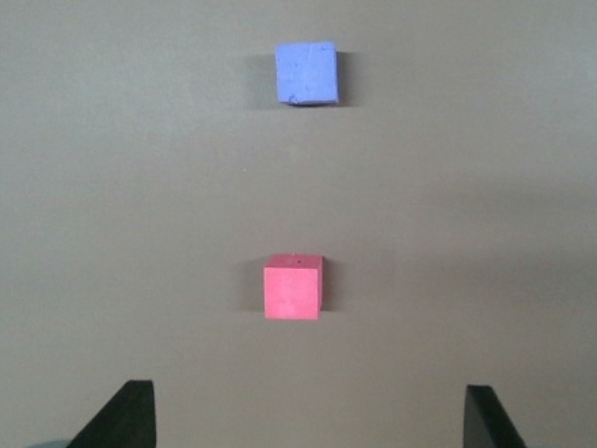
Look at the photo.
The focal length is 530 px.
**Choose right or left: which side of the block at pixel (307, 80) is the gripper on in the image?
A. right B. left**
A

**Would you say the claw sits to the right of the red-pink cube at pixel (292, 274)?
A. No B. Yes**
B

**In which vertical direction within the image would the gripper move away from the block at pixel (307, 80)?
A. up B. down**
B

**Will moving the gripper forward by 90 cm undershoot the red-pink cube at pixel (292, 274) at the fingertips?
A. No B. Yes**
A

